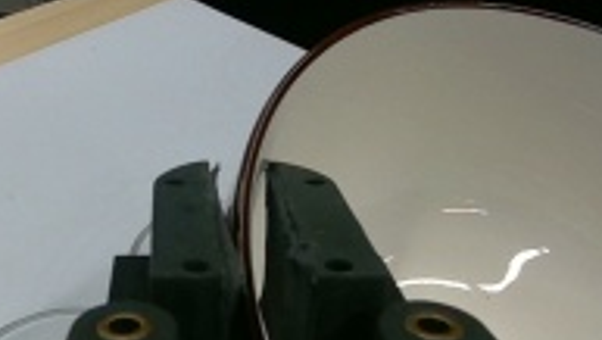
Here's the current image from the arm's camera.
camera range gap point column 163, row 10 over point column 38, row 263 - 25.2cm
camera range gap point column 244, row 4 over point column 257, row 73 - 90.8cm
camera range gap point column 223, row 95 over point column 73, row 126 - 6.4cm
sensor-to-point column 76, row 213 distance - 35.9cm
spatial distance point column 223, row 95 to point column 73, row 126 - 11.4cm
